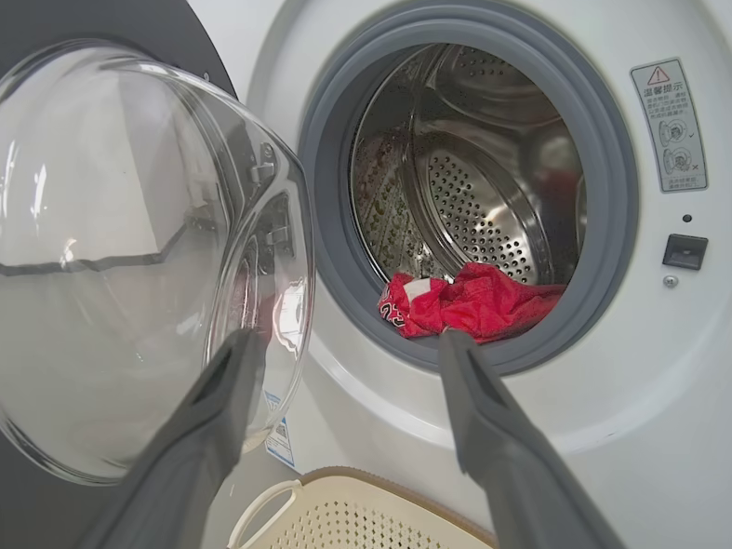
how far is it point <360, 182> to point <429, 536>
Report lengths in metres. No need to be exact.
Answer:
~0.51m
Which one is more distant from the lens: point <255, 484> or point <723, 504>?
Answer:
point <255, 484>
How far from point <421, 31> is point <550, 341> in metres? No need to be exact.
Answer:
~0.27m
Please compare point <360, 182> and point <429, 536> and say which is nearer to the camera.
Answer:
point <429, 536>
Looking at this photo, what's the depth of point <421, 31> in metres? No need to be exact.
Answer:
~0.38m
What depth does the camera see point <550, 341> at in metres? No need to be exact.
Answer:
~0.39m
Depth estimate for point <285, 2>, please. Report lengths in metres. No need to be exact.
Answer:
~0.43m
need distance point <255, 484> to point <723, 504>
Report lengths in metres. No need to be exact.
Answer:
~0.62m
